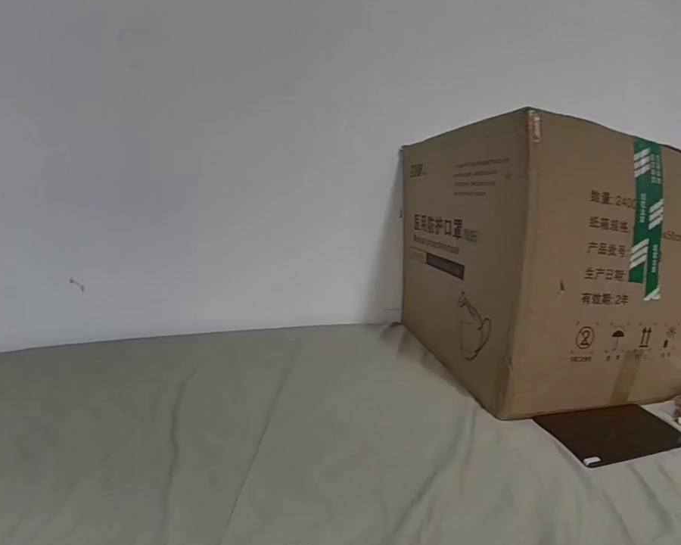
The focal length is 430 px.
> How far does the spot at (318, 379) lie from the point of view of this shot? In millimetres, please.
approximately 816 mm
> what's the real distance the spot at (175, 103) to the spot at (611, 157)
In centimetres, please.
approximately 99.6 cm
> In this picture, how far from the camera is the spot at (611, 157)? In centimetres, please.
approximately 61.5 cm
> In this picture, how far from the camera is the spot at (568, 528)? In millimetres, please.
approximately 393 mm
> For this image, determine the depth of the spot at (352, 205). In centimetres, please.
approximately 118.4 cm
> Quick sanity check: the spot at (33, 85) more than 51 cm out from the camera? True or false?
true
